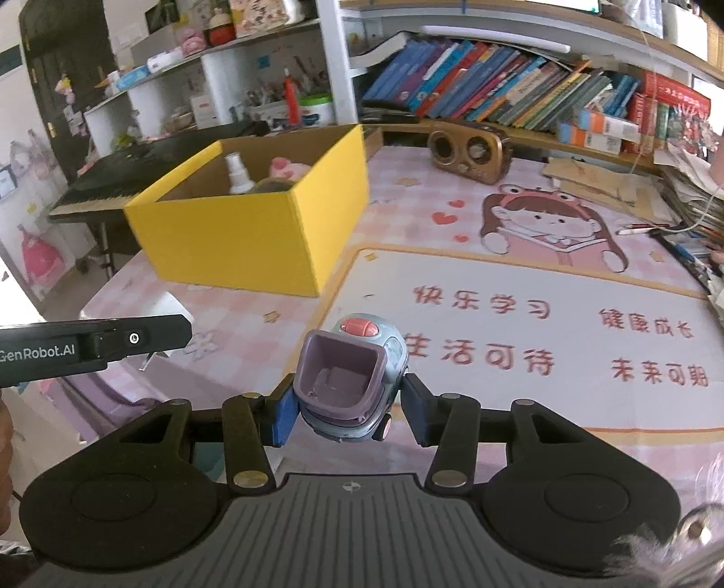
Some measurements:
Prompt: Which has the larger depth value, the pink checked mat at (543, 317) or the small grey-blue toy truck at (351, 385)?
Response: the pink checked mat

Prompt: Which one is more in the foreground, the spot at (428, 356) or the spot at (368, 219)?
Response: The spot at (428, 356) is closer.

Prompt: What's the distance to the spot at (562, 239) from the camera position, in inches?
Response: Depth: 14.4 in.

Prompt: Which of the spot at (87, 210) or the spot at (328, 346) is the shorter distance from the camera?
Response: Going with the spot at (328, 346).

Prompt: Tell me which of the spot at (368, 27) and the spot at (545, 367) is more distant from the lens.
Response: Probably the spot at (368, 27).

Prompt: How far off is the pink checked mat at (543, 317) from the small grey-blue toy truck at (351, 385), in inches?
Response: It's about 9.6 in.

